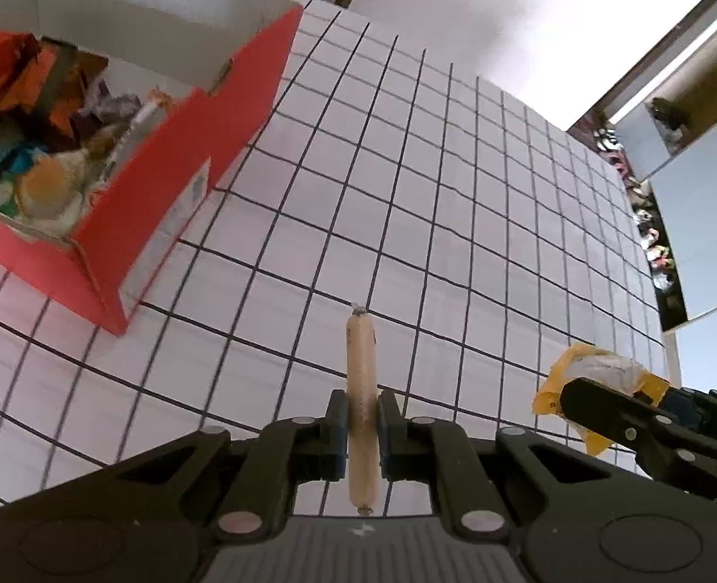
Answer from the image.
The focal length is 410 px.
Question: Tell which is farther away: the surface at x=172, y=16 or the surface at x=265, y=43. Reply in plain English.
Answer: The surface at x=172, y=16 is the more distant one.

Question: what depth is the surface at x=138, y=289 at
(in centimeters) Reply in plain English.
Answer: It's about 19.3 cm away.

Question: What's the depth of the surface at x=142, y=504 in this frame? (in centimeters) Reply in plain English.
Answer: The surface at x=142, y=504 sits about 5.5 cm away.

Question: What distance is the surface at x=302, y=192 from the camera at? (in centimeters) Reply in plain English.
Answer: Somewhere near 28.1 cm.

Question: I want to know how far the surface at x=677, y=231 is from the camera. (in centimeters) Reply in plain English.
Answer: Estimated at 172.1 cm.

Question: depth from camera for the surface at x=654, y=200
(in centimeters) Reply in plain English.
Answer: 193.4 cm.

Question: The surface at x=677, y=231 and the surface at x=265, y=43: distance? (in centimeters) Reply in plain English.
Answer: Around 233.9 cm, point to point.

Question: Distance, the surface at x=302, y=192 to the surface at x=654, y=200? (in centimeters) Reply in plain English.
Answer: Around 246.7 cm.

